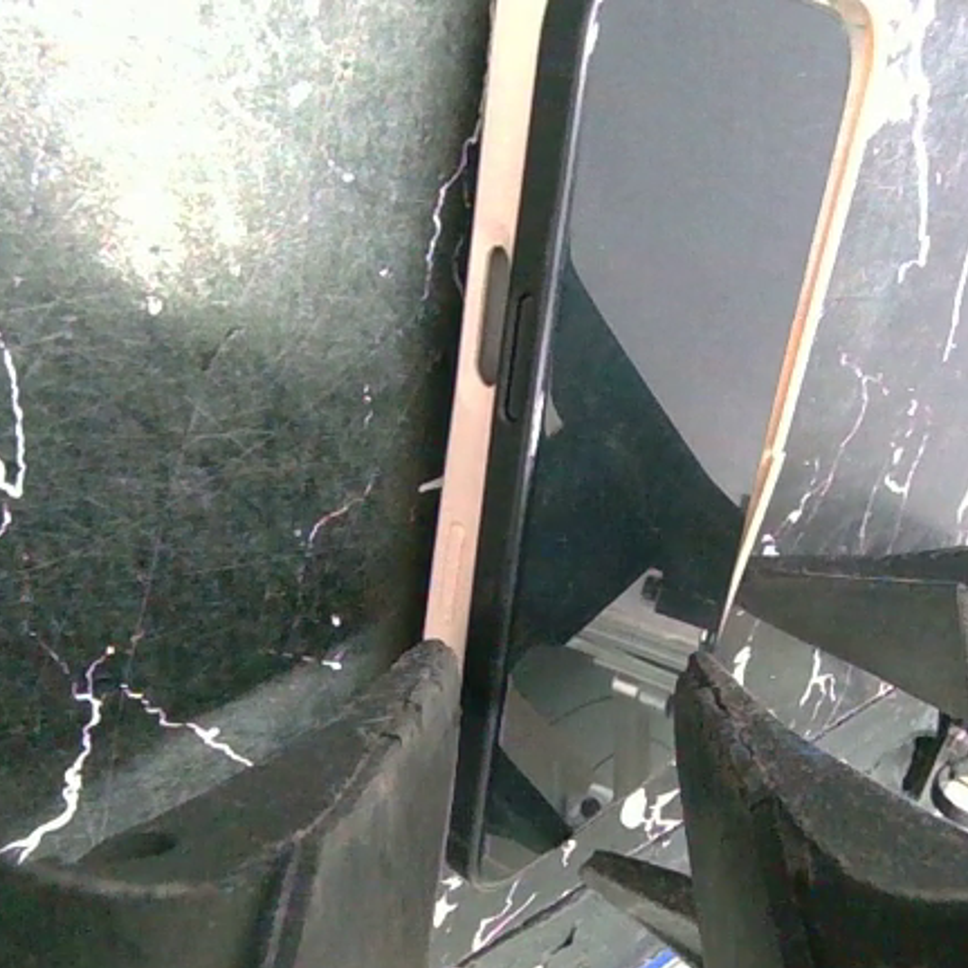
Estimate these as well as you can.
### Determine if the phone seen at <652, 286> is positioned left of the end effector.
No

### Guess how far the phone seen at <652, 286> is from the lens.
Roughly 6 inches

